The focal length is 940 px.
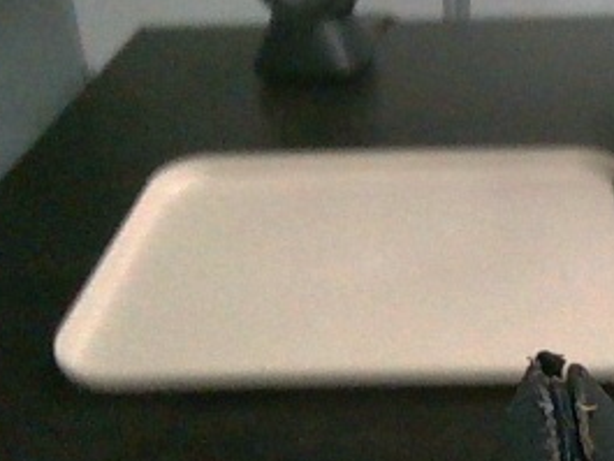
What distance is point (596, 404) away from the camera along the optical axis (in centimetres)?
8.4

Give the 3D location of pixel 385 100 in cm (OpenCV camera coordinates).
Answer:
(6.2, -10.1, 72.2)

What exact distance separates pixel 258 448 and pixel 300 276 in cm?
12.8

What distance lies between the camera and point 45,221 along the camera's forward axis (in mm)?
616

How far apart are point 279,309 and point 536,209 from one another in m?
0.169

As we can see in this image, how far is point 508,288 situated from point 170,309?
178mm

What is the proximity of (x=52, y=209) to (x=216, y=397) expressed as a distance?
232 mm

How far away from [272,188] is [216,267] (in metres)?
0.093

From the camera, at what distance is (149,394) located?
458 mm

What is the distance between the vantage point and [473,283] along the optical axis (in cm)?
49.5

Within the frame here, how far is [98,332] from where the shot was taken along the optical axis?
1.639ft

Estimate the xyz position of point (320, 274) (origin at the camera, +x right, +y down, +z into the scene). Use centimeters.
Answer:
(0.9, 2.4, 52.3)

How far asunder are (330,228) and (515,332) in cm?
15.1

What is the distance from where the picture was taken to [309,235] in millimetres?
562

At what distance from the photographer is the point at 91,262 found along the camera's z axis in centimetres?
56.5

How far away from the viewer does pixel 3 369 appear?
0.489 m

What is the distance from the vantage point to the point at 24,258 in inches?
22.78

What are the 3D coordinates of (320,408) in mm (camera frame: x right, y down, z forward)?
(8, 81, 433)
